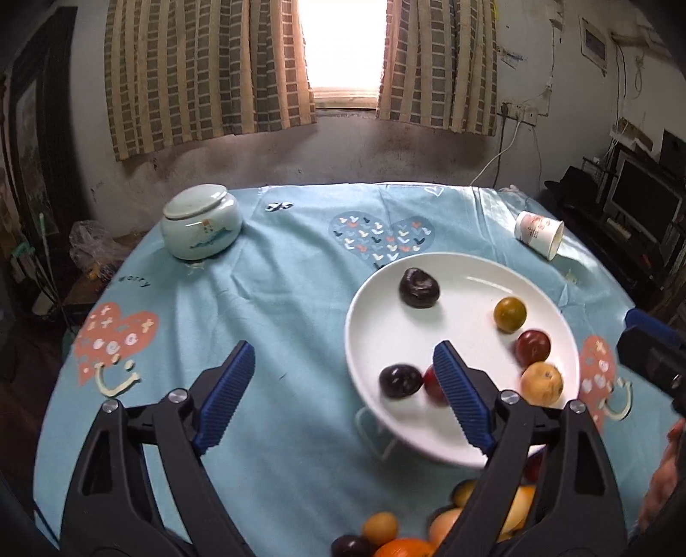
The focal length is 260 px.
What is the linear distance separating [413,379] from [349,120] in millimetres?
921

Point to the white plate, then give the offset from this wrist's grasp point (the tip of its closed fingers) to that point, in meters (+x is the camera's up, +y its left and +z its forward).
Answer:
(457,435), offset (-0.100, -0.094, 0.040)

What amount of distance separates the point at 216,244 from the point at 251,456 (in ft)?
0.957

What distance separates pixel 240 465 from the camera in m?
0.157

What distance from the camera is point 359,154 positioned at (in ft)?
3.083

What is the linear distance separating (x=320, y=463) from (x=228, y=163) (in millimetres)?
1040

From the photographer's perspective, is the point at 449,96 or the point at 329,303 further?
the point at 449,96

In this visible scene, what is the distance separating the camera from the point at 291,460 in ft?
0.542

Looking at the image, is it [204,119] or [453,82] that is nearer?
[453,82]

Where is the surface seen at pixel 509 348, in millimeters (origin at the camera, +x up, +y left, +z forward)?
(-84, -181, 235)

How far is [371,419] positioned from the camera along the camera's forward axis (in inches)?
7.65

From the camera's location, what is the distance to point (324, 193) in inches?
20.22

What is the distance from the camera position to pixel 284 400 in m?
0.207

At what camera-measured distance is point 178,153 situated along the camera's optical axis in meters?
0.846

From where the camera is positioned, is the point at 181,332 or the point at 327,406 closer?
the point at 327,406

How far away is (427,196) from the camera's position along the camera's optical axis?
0.500 meters

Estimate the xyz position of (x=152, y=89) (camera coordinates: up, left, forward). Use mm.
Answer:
(671, 702, 598)

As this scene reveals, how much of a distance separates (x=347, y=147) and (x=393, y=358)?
88.0 cm
